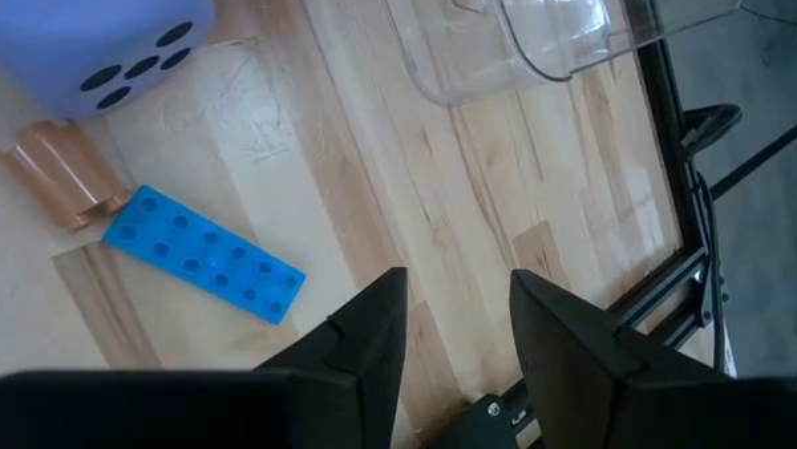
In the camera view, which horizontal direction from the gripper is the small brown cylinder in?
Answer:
left
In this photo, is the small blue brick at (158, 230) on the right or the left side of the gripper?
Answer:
left
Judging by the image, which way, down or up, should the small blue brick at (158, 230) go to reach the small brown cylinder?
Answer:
up
